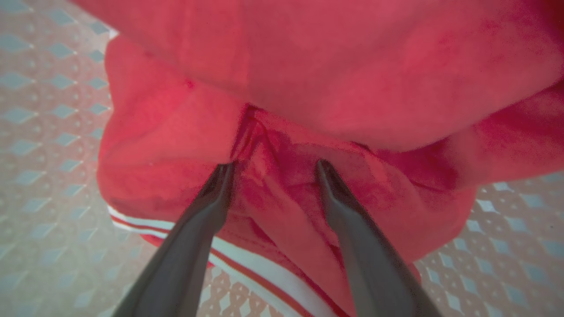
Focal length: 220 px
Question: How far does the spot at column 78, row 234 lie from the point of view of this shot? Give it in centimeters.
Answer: It's roughly 11 centimeters from the lens.

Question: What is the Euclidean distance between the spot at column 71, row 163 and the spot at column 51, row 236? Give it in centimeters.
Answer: Roughly 4 centimeters in a straight line.

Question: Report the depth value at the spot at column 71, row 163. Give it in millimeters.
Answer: Somewhere near 108 millimeters.

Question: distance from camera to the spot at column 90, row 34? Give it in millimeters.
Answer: I'd say 103 millimeters.

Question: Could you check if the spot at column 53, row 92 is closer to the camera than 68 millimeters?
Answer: no

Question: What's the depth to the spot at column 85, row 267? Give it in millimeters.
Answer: Its depth is about 105 millimeters.

